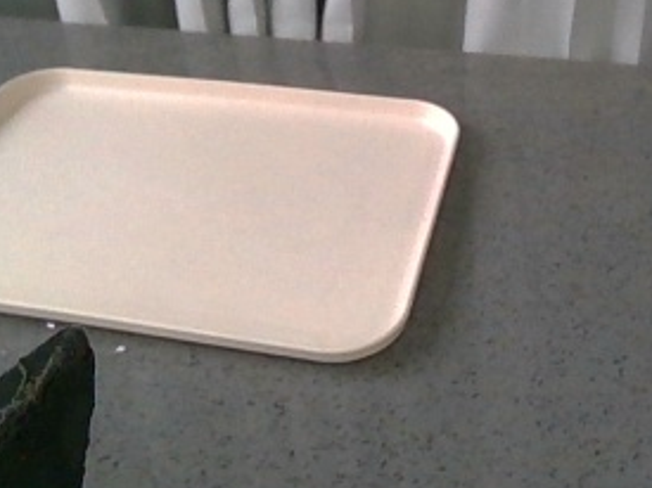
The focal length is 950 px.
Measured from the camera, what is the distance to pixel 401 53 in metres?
0.672

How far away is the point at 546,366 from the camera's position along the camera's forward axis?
424 mm

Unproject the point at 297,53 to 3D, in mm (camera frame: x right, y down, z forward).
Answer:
(-20, -139, 678)

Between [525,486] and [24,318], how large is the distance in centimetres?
24.8

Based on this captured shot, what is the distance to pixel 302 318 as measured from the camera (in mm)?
454

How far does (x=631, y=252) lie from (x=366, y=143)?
0.175 meters

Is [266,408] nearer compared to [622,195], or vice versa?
[266,408]

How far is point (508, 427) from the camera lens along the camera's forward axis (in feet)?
1.306

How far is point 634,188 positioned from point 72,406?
0.477m

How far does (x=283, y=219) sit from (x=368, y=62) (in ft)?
0.631

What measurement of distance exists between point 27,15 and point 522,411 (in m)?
0.560

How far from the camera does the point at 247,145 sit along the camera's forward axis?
1.904 ft

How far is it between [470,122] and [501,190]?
0.077m

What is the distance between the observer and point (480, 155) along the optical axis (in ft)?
1.842

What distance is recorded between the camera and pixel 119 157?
575 millimetres

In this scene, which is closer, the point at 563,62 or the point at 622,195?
the point at 622,195

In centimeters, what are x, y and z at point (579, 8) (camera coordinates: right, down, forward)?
(17.1, -15.9, 61.5)

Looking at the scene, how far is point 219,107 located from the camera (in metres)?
0.616

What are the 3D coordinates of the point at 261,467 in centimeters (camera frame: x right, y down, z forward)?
(-2.5, 8.8, 39.1)

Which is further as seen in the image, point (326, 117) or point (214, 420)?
point (326, 117)

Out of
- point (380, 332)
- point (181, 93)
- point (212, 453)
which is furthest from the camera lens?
point (181, 93)

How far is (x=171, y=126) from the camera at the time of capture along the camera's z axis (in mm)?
600

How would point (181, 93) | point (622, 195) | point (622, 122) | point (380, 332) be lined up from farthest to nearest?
point (181, 93), point (622, 122), point (622, 195), point (380, 332)
